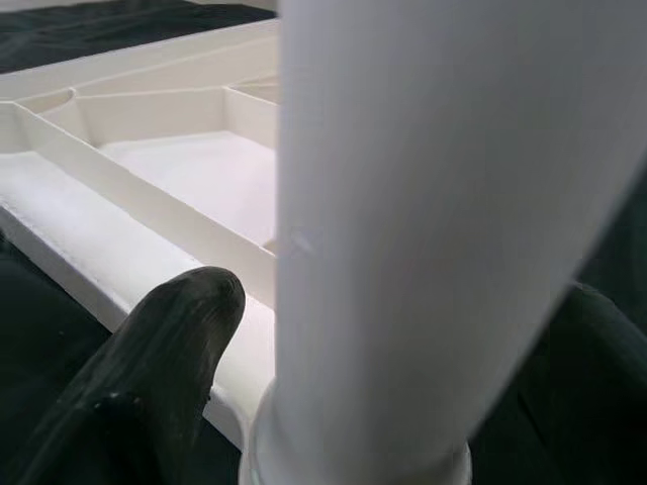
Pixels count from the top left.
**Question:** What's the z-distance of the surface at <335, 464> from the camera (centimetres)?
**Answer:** about 6.6cm

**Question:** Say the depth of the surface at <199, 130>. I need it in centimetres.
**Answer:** about 29.8cm

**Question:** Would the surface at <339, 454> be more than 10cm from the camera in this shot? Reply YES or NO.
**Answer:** NO

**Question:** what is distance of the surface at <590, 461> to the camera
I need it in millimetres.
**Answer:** about 62mm

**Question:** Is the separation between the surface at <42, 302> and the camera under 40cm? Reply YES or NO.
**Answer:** YES

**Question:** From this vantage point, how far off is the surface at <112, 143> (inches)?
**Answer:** about 11.0in

